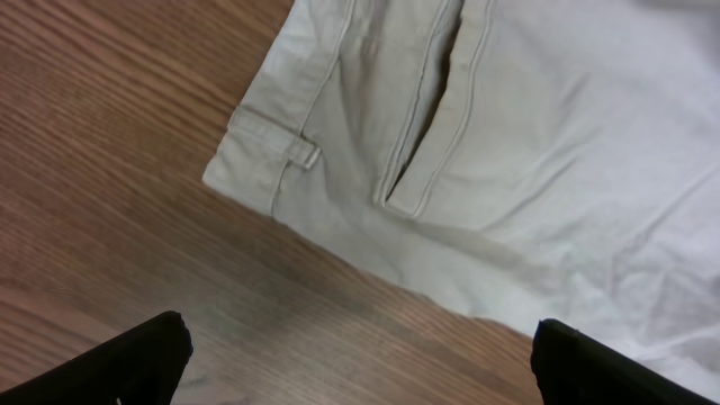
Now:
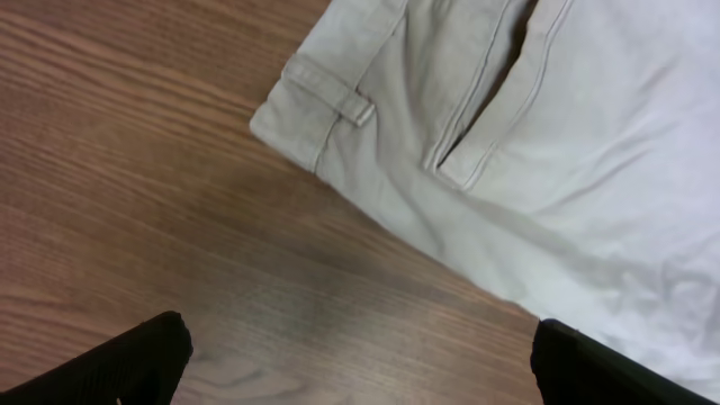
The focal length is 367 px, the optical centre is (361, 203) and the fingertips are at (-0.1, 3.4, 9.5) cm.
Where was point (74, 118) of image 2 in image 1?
[60, 87]
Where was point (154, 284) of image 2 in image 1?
[113, 272]
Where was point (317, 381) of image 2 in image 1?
[261, 397]
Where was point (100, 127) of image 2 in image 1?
[86, 101]
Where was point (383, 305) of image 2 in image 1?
[340, 329]
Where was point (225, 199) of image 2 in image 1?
[204, 198]
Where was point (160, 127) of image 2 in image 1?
[150, 114]
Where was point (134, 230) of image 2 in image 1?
[100, 212]
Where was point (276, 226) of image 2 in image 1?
[250, 234]
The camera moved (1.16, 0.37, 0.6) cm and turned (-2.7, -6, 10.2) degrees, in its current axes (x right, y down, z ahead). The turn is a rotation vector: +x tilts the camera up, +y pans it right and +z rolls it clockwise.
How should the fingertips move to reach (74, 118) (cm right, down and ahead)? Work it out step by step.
Same point in image 1: (60, 87)
Lens distortion: small
With the camera's turn undone = (60, 87) rotated by (2.7, 6, -10.2) degrees = (101, 126)
Shift in x = 101 - 74 = 27 px
Pixels from centre = 101 - 361 = -260 px
Depth = (focal length × move right - pixels from centre × move ahead) / shift = (367 × 1.16 - (-260) × 0.6) / 27 = (425.72 - (-156)) / 27 = 581.72 / 27 = 21.5 cm
Right of the camera ≈ -17.1 cm
Down from the camera ≈ -5.1 cm
From the fingertips = (right, down, depth) - fingertips = (-17.1, -5.1, 21.5) - (-0.1, 3.4, 9.5) = (-17.0, -8.5, 12.0) cm
Between the fingers? no
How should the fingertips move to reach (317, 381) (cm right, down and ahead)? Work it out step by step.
Same point in image 1: (261, 397)
Lens distortion: small
With the camera's turn undone = (261, 397) rotated by (2.7, 6, -10.2) degrees = (336, 383)
Shift in x = 336 - 317 = 19 px
Pixels from centre = 336 - 361 = -25 px
Depth = (focal length × move right - pixels from centre × move ahead) / shift = (367 × 1.16 - (-25) × 0.6) / 19 = (425.72 - (-15)) / 19 = 440.72 / 19 = 23.2 cm
Right of the camera = (x - centre x) × depth / focal length = (317 - 361) × 23.2 / 367 = -2.8 cm
Down from the camera = (y - centre y) × depth / focal length = (381 - 203) × 23.2 / 367 = 11.3 cm
From the fingertips = (right, down, depth) - fingertips = (-2.8, 11.3, 23.2) - (-0.1, 3.4, 9.5) = (-2.7, 7.9, 13.7) cm
Between the fingers? no
